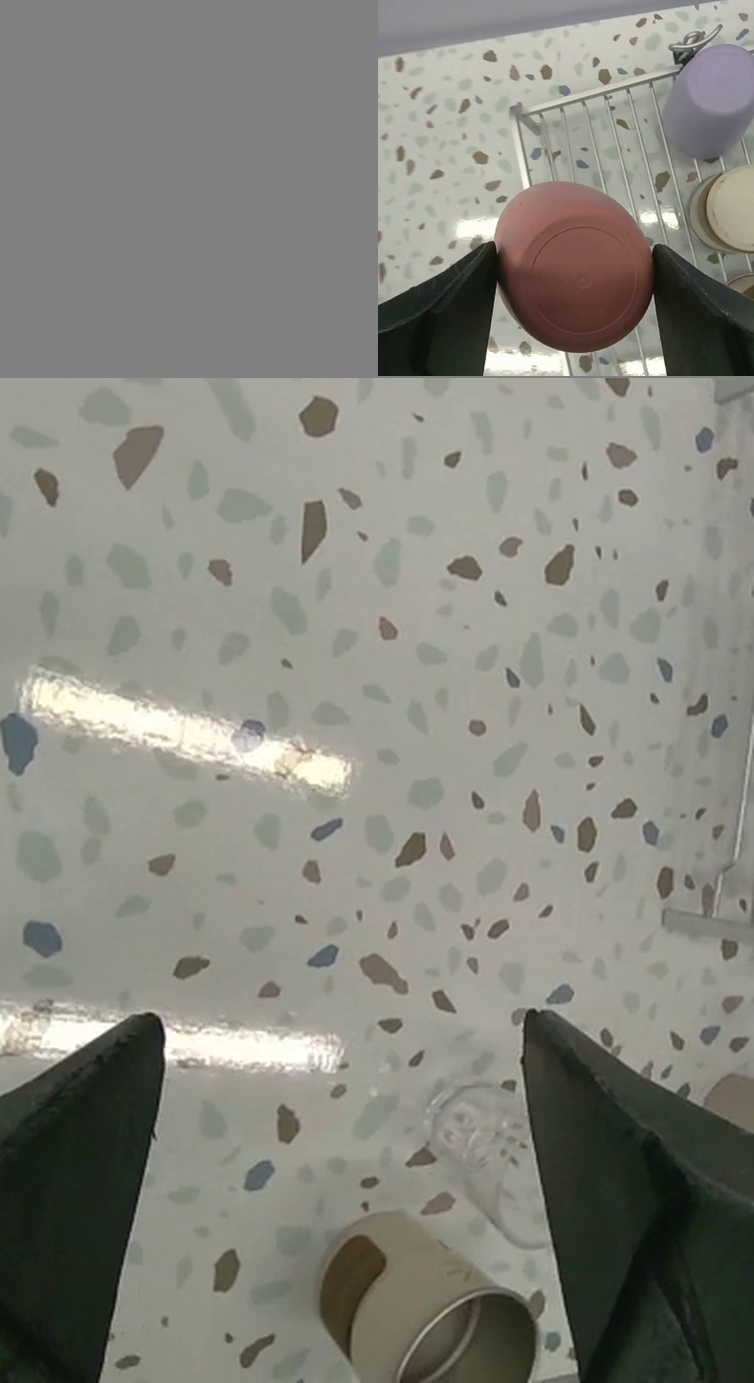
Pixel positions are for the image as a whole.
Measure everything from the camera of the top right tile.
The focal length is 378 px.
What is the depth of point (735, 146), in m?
0.402
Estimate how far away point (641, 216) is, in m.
0.417
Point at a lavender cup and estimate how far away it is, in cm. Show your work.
Position in the image: (713, 101)
Edges: (675, 82), (751, 120)
Size in pixels = √((751 - 675)² + (120 - 82)²) = 85 px
Actual size ≈ 6.4 cm
Distance from the camera = focal length · actual size / size in pixels = 378 · 6.4 / 85 = 28.5 cm
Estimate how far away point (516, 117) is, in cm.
36.2
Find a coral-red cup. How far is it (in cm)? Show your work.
Position in the image: (574, 265)
Edges: (499, 267), (652, 267)
Size in pixels = 652 - 499 = 153 px
Actual size ≈ 5.4 cm
Distance from the camera = focal length · actual size / size in pixels = 378 · 5.4 / 153 = 13.3 cm
